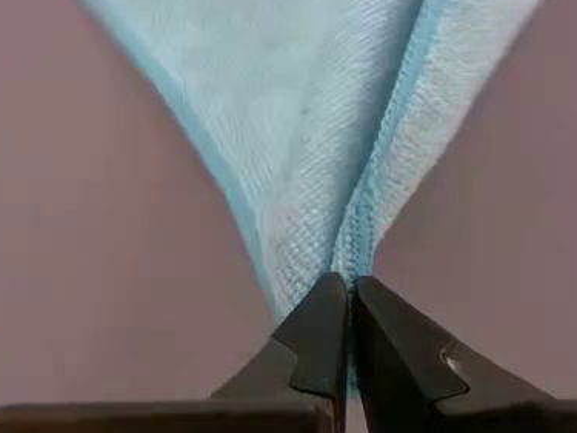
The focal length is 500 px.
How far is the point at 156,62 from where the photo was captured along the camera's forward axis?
0.513ft

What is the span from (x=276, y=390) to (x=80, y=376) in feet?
0.414

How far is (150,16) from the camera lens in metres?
0.155

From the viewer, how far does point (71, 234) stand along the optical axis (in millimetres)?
160

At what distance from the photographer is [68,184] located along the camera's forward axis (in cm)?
15.8

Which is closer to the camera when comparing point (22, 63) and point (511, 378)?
point (511, 378)

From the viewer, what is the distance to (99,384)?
0.164 meters

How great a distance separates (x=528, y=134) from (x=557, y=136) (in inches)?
0.45

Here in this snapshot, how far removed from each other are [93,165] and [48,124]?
18 millimetres

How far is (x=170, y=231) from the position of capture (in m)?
0.162

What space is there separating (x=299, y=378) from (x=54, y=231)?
0.403 ft

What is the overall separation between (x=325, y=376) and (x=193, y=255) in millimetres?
107

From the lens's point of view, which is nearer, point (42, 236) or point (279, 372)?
point (279, 372)

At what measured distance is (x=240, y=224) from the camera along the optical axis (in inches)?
6.33

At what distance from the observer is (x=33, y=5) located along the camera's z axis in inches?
6.03

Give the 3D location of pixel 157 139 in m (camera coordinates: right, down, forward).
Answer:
(-0.042, -0.025, 0.160)

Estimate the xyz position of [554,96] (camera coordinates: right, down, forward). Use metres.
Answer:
(0.095, -0.043, 0.174)

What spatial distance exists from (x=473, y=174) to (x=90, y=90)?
13.0 centimetres

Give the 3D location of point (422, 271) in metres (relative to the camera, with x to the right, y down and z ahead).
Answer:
(0.047, 0.019, 0.173)

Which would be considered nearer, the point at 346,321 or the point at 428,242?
the point at 346,321

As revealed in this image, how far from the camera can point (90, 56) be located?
156 millimetres
